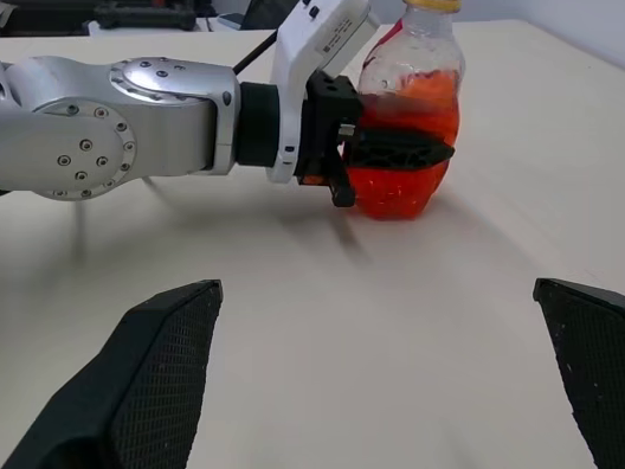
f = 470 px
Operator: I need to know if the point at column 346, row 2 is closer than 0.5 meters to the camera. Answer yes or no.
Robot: yes
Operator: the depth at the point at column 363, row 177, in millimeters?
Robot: 296 millimeters
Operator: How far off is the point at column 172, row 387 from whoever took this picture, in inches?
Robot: 2.9 inches
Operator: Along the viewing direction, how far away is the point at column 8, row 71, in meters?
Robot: 0.217 meters
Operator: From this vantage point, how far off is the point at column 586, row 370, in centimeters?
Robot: 8.1 centimeters
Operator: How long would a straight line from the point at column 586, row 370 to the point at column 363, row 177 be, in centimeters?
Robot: 22.5 centimeters
